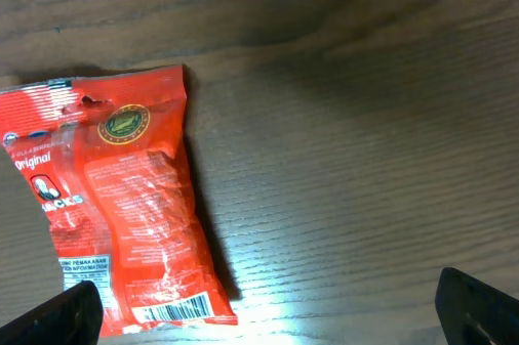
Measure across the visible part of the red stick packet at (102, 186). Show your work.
True size ≈ 15.1 cm
Endpoints: (79, 78), (133, 331)
Size in the image = √((133 - 79)² + (331 - 78)²) = 259 px
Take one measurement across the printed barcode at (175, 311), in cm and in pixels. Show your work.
True size ≈ 4.1 cm
Endpoints: (139, 319), (209, 304)
Size in the image = √((209 - 139)² + (319 - 304)²) = 72 px
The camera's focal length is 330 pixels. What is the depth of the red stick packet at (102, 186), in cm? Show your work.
Distance from the camera = focal length · true size / size in the image = 330 · 15.1 / 259 = 19.2 cm
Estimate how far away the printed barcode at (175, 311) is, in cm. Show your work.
Distance from the camera = focal length · true size / size in the image = 330 · 4.1 / 72 = 18.8 cm
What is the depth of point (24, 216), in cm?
21.9
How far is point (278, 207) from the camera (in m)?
0.210
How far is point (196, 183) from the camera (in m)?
0.210
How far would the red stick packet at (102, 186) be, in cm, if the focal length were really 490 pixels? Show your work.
Distance from the camera = focal length · true size / size in the image = 490 · 15.1 / 259 = 28.6 cm
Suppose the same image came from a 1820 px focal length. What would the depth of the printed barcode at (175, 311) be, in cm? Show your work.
Distance from the camera = focal length · true size / size in the image = 1820 · 4.1 / 72 = 103.6 cm
